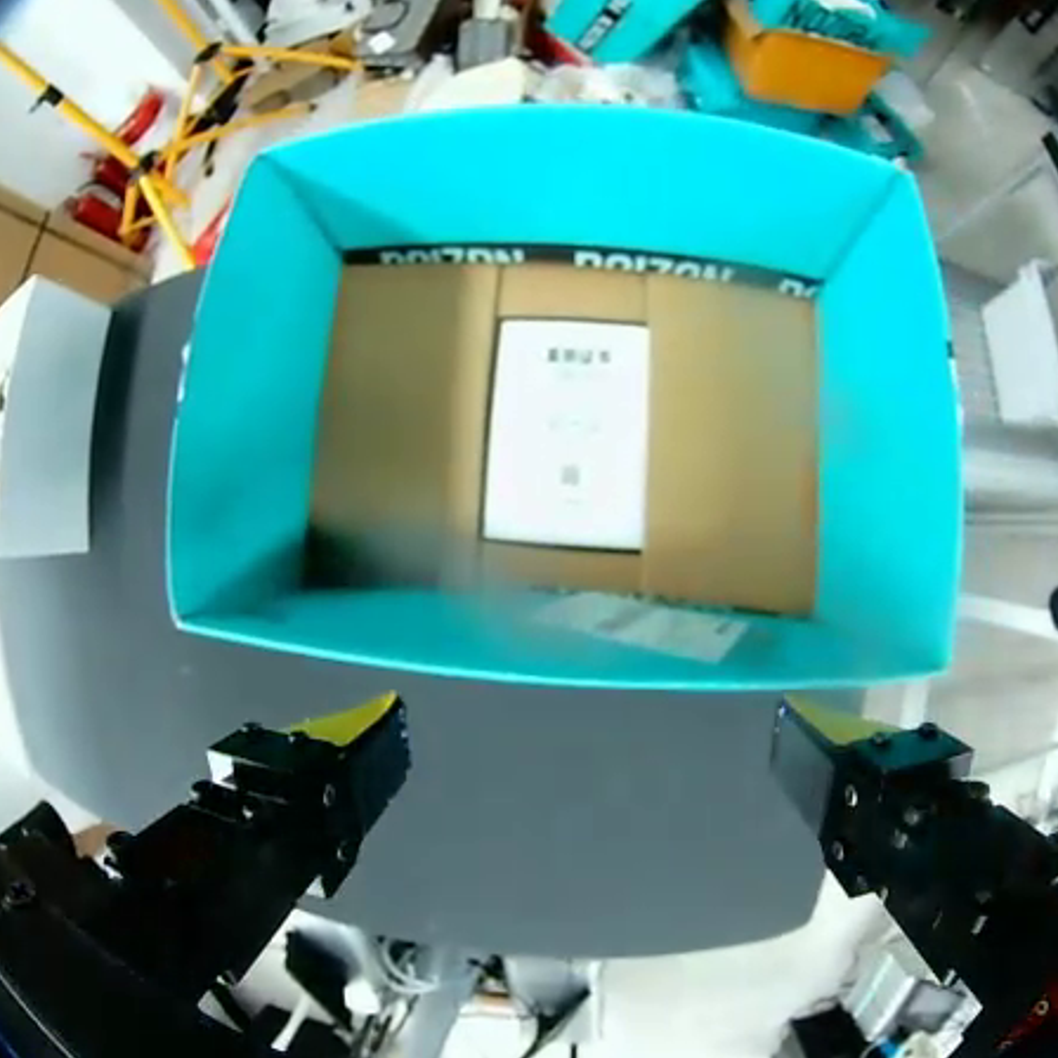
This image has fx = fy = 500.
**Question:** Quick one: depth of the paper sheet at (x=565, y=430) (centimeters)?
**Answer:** ~34.5 centimeters.

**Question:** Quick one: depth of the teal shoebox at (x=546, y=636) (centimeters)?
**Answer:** ~24.3 centimeters.

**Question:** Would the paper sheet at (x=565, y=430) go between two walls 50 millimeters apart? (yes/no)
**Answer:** No.

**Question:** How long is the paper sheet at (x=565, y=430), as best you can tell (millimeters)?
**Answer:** ~163 millimeters.

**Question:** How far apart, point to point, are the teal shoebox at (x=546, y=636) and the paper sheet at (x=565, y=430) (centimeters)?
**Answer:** ~15.9 centimeters.

